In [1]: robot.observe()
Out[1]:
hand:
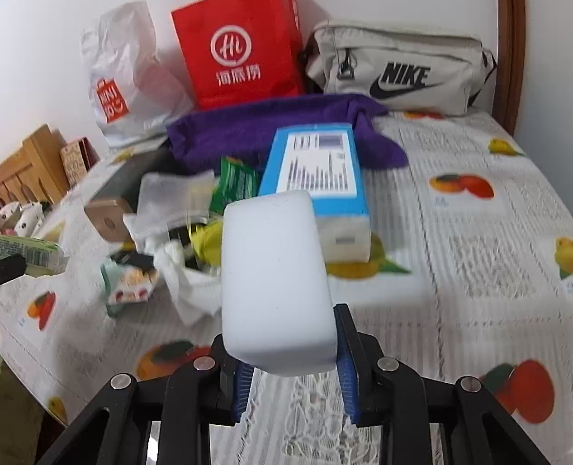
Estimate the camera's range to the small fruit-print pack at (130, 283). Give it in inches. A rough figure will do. 9 inches
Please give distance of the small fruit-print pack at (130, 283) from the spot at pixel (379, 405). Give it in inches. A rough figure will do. 10 inches
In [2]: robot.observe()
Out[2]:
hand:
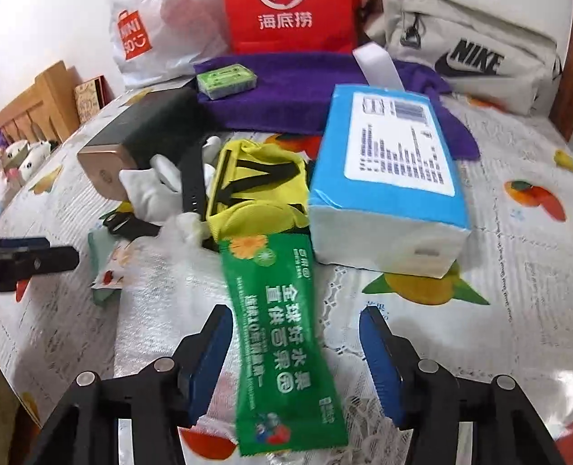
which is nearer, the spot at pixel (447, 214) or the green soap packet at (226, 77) the spot at pixel (447, 214)
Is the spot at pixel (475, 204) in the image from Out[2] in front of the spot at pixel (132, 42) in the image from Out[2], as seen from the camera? yes
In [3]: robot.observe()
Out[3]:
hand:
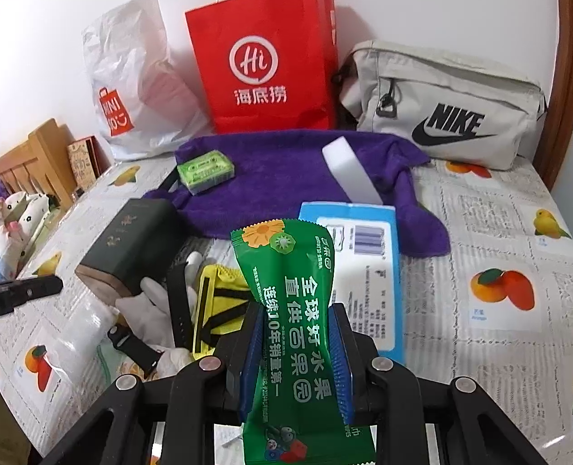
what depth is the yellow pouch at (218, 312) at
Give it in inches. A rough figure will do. 9 inches
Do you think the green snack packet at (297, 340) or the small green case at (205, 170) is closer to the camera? the green snack packet
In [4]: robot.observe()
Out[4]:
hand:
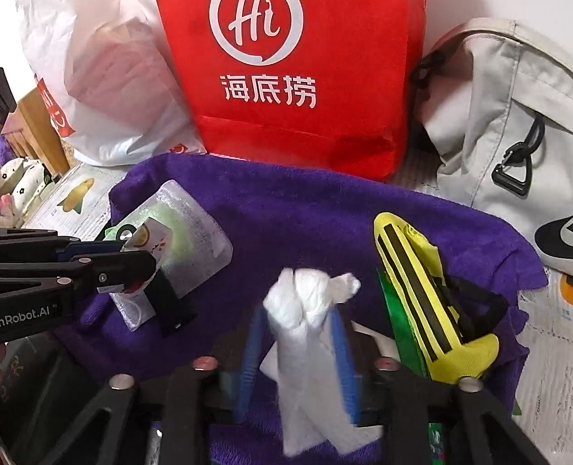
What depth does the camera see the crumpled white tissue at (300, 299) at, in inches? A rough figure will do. 5 inches
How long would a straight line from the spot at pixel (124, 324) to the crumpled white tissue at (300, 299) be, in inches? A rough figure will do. 6 inches
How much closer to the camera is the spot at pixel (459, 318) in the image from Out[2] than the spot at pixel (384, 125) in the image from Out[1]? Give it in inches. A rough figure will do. 11 inches
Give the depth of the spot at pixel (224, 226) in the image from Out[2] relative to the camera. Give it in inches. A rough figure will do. 7 inches
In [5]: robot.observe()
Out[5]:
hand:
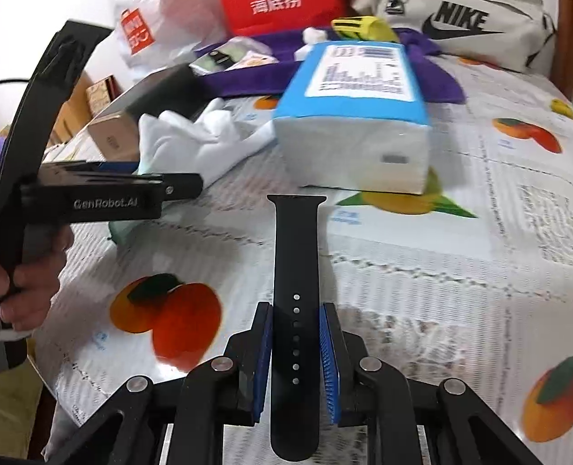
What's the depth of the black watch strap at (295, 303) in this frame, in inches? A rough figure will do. 5 inches
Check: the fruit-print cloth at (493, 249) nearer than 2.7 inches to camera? no
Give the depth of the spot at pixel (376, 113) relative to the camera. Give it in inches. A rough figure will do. 5 inches
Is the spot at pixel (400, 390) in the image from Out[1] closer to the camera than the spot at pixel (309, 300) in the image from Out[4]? yes
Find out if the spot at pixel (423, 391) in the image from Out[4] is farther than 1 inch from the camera yes
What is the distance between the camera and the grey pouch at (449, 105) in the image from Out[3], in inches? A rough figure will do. 13 inches
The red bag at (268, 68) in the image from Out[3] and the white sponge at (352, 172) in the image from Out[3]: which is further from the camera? the red bag
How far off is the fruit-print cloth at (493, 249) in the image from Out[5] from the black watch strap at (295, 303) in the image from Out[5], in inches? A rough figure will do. 5 inches
